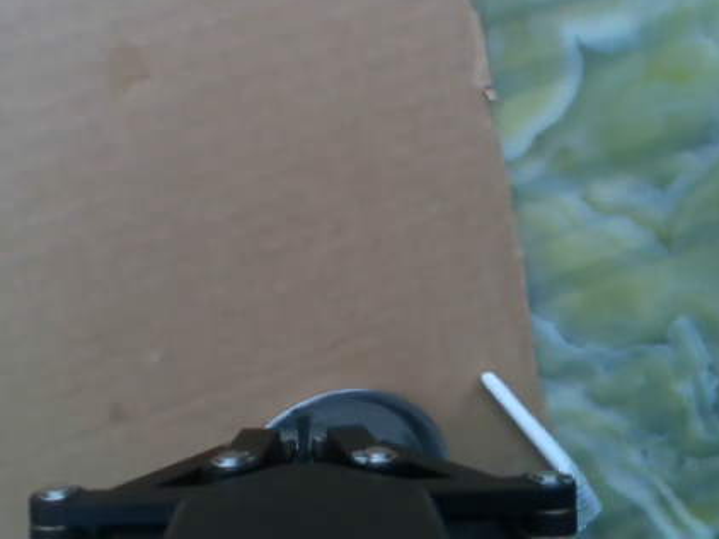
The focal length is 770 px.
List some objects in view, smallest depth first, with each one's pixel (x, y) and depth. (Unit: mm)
1. white stick: [552, 452]; 233 mm
2. dark metal bowl: [392, 418]; 271 mm

